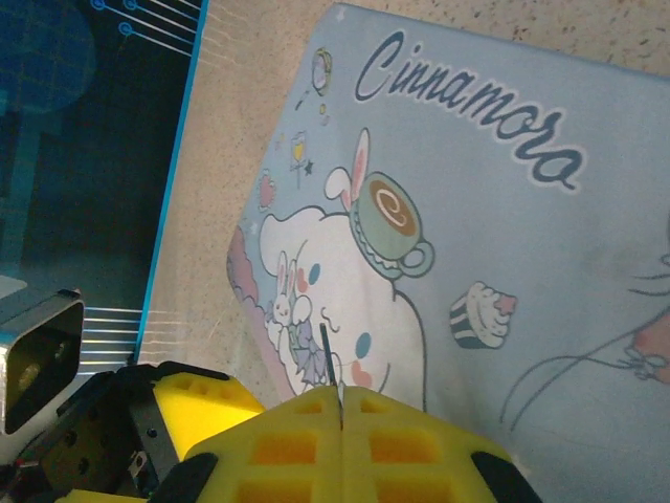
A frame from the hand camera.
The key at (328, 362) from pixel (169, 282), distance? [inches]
19.0 inches
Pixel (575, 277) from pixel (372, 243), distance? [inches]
2.2 inches
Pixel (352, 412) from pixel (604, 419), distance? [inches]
1.7 inches
